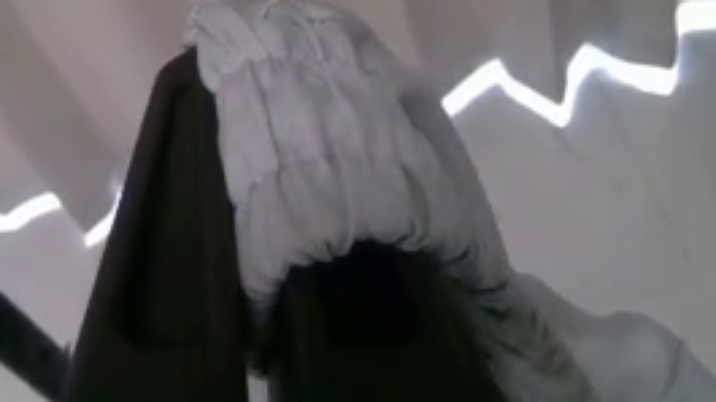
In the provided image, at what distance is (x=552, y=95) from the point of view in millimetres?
1495

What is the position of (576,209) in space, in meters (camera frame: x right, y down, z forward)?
(0.314, 0.006, 1.415)

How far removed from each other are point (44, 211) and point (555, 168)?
0.88 m

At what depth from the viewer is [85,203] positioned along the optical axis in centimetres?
149.3

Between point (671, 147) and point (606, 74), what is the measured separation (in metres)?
0.15

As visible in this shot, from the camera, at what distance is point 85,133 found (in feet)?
4.64

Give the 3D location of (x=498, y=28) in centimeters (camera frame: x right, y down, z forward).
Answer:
(21.1, -27.0, 141.3)

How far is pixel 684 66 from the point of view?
150.3 cm

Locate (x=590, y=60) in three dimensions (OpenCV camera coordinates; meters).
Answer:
(0.361, -0.229, 1.495)

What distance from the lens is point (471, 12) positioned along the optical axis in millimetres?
1387

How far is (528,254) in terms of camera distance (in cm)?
138.9

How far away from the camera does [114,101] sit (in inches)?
54.23

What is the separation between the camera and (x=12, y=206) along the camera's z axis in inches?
60.23

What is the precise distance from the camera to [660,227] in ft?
4.52
